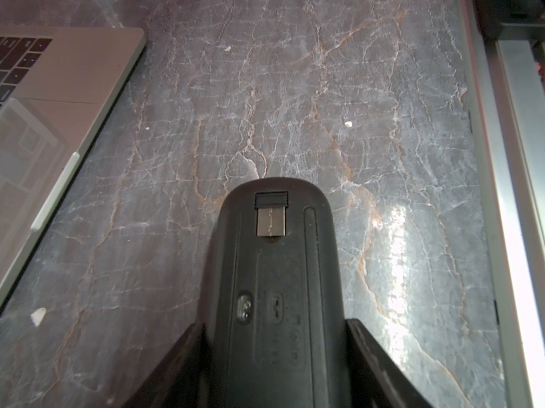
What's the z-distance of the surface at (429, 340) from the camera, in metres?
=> Roughly 0.106 m from the viewpoint.
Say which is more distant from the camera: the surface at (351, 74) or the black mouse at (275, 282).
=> That would be the surface at (351, 74).
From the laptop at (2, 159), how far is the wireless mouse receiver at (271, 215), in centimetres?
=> I get 21.0 cm.
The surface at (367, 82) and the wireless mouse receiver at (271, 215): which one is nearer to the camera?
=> That would be the wireless mouse receiver at (271, 215).
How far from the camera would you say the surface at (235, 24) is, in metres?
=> Approximately 0.210 m.
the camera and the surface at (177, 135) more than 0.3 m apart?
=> nope
